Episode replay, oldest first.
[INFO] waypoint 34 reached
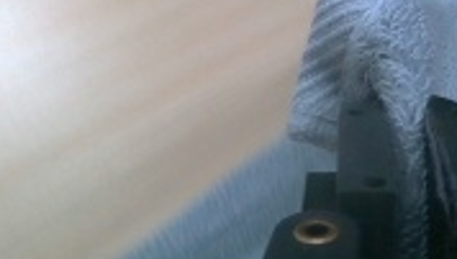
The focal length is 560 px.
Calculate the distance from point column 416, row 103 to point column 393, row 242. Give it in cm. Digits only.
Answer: 4.2
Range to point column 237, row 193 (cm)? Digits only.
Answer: 26.0
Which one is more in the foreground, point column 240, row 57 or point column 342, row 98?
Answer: point column 342, row 98
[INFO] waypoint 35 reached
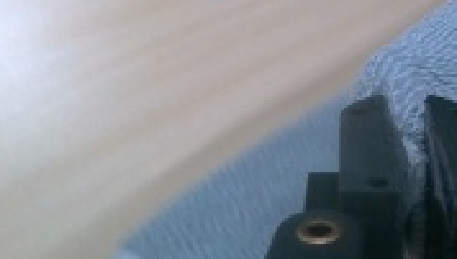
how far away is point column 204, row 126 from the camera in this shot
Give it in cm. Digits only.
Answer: 29.5
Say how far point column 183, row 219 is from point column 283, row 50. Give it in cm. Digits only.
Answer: 14.2
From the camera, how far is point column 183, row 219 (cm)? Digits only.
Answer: 24.8
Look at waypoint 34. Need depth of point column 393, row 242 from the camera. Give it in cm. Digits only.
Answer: 7.7
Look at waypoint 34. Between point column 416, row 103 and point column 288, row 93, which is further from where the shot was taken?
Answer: point column 288, row 93
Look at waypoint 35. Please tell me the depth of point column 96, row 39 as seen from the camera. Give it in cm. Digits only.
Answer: 33.8
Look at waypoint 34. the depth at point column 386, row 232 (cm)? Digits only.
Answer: 7.6
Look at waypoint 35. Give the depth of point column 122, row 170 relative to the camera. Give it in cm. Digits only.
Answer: 27.2
